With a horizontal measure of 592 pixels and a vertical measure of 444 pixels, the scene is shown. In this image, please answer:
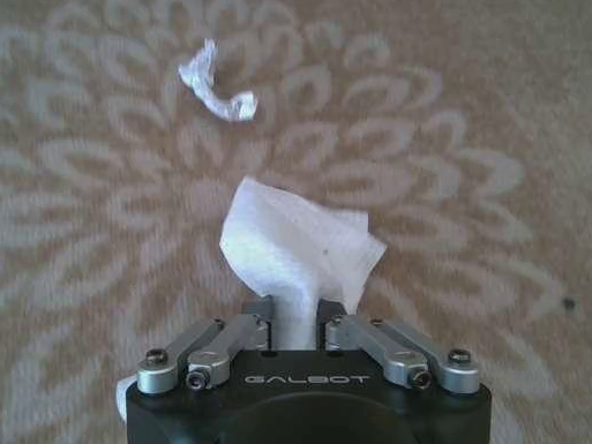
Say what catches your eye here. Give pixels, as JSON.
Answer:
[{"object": "white paper scrap", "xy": [297, 250]}]

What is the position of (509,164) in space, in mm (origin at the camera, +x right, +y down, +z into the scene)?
(162, -44, 350)

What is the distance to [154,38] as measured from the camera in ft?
1.149

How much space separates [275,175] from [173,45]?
14.6 centimetres

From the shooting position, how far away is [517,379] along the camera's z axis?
0.857 feet

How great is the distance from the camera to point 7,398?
20.8 centimetres

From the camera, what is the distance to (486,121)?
37.0 cm

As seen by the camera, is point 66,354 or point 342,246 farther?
point 342,246

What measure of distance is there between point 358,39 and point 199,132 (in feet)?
0.585

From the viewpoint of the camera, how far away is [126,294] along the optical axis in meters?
0.245

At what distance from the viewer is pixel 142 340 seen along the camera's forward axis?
23.4cm

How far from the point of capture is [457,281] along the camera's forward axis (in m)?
0.288

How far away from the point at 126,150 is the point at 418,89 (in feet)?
0.781

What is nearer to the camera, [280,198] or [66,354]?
[66,354]

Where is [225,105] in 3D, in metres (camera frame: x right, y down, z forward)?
(-0.048, -0.080, 0.304)

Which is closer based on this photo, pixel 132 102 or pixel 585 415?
pixel 585 415

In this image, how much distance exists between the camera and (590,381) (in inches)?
10.51

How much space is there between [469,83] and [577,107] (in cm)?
9.8
